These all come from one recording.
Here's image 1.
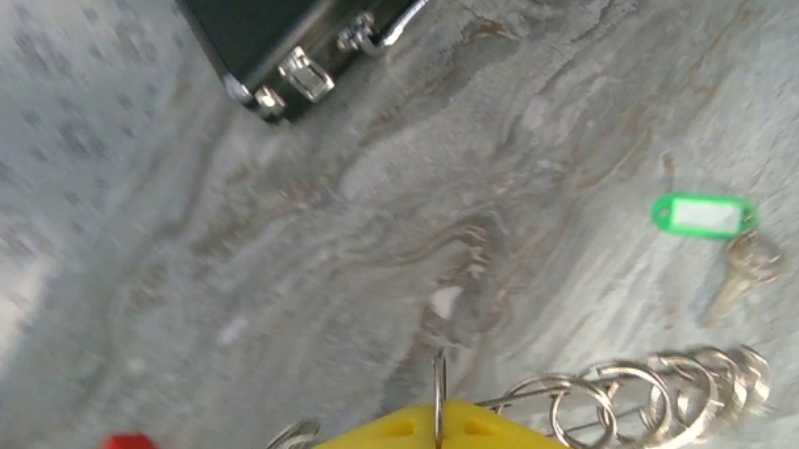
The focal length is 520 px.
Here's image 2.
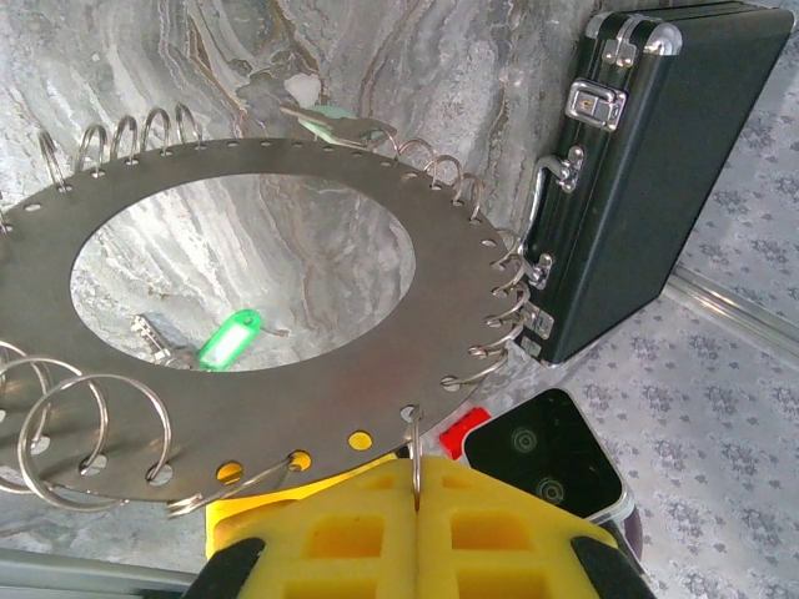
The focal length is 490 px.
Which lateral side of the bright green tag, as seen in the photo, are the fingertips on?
right
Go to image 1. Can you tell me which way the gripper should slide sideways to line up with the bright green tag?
right
